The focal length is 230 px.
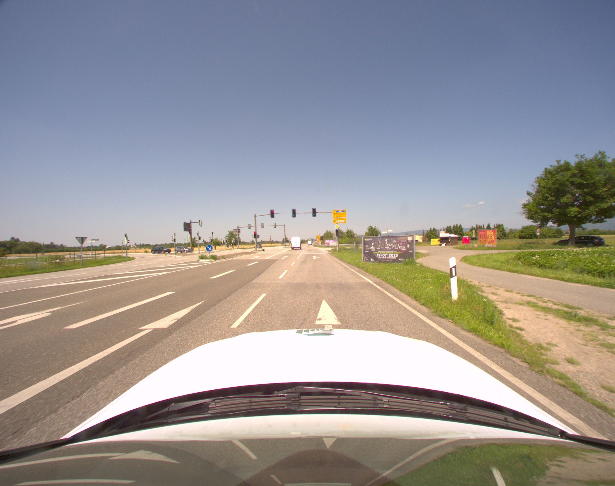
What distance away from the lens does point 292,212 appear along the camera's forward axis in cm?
3688

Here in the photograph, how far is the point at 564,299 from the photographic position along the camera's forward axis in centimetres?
587

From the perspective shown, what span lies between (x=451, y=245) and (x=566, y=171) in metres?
22.2

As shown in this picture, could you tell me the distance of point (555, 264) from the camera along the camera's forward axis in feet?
37.6

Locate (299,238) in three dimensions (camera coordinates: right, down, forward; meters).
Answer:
(-2.56, -0.69, 46.75)

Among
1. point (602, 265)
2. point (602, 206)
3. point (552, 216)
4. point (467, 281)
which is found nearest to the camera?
point (467, 281)

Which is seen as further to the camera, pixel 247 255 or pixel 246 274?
pixel 247 255

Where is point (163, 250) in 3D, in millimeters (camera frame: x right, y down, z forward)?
(-34144, 1873, 52959)

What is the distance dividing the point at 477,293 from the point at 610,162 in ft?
133

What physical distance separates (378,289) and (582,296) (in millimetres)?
5197

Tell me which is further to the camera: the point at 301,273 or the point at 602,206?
the point at 602,206

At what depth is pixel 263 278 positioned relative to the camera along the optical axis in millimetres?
10096

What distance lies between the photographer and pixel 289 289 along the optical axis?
302 inches

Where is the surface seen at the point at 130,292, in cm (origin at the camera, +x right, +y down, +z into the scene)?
(-578, 161, 734)

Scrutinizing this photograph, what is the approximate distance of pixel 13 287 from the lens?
8989 millimetres

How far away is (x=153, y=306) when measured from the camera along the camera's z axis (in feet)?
18.9

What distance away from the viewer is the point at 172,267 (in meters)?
15.1

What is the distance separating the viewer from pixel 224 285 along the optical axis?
8.41 meters

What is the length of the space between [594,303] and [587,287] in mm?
2898

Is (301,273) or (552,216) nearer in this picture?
(301,273)

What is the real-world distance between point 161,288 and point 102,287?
215 cm

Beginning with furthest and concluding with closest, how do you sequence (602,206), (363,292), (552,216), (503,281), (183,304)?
1. (552,216)
2. (602,206)
3. (503,281)
4. (363,292)
5. (183,304)

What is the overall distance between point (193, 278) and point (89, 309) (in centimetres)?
471
